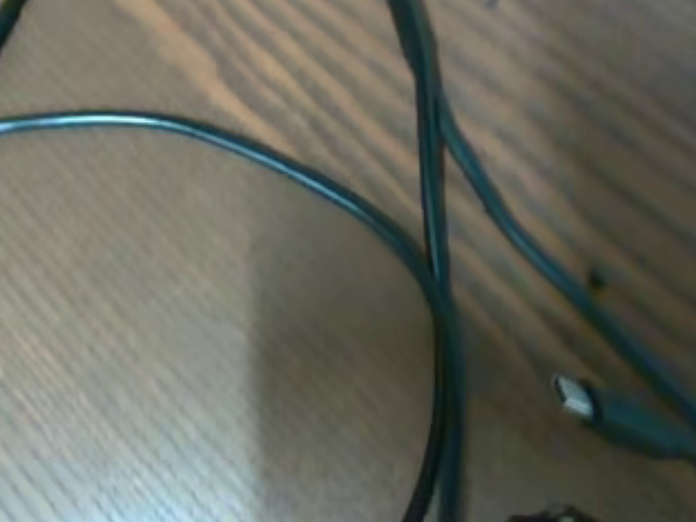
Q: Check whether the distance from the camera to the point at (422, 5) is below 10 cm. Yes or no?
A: No.
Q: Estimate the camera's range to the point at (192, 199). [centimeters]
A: The camera is 20.9 cm from the point at (192, 199).
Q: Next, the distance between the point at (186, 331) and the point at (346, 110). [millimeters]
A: That's roughly 80 mm.
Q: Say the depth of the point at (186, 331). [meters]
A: The point at (186, 331) sits about 0.199 m away.
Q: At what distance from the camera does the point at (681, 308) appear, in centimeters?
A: 20.4 cm.
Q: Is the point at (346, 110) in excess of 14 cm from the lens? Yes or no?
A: Yes.
